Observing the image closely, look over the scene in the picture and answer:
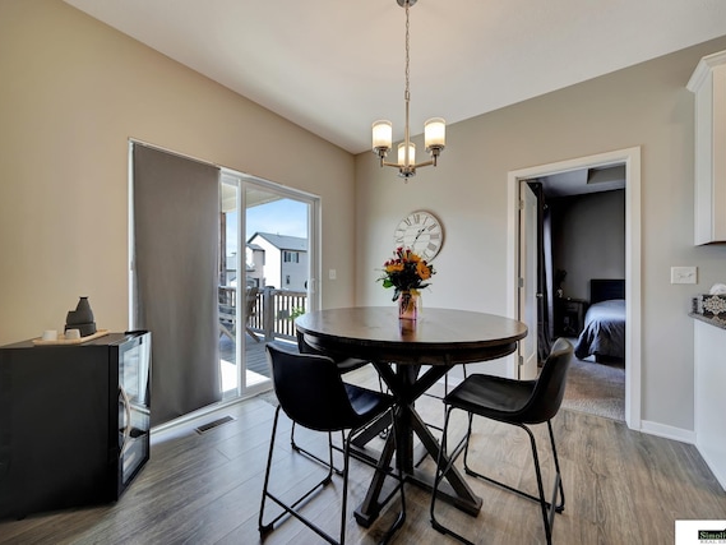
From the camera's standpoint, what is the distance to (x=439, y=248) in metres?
3.27

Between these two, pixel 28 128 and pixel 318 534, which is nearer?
pixel 318 534

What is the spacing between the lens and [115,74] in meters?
2.00

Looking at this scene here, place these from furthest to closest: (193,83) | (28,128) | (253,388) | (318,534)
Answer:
1. (253,388)
2. (193,83)
3. (28,128)
4. (318,534)

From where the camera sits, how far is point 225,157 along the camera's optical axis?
8.51 ft

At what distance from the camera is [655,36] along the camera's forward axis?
203 cm

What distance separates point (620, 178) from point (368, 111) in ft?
13.2

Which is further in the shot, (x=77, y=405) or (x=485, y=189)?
(x=485, y=189)

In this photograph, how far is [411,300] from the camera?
181 centimetres

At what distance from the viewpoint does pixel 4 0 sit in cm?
161

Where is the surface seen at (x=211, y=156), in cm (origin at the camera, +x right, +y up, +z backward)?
(-123, 94, -250)

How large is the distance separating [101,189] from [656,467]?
379cm

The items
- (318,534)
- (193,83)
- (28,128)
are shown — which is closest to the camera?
(318,534)

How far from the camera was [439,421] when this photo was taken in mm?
2424

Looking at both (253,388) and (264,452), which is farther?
(253,388)

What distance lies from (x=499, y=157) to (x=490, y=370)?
80.4 inches

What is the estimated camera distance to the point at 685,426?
84.6 inches

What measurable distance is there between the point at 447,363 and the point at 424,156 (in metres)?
2.70

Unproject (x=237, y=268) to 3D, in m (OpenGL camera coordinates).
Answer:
(-1.12, 0.03, -2.76)

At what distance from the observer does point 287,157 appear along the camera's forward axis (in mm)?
3159

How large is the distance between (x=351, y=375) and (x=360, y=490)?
1.87 metres

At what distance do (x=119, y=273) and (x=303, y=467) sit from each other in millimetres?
1707

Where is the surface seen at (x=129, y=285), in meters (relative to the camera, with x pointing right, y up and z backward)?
(-1.58, -0.09, -2.08)
